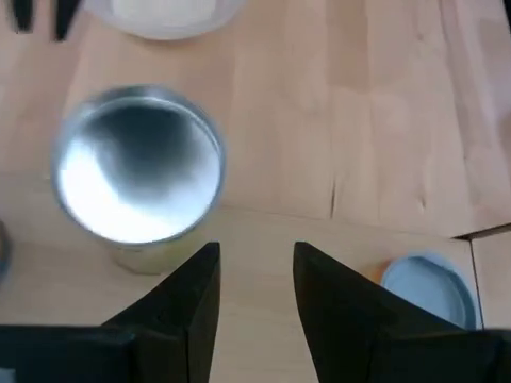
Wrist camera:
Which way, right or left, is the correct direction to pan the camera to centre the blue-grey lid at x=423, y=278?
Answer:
right
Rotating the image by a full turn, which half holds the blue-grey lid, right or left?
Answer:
right
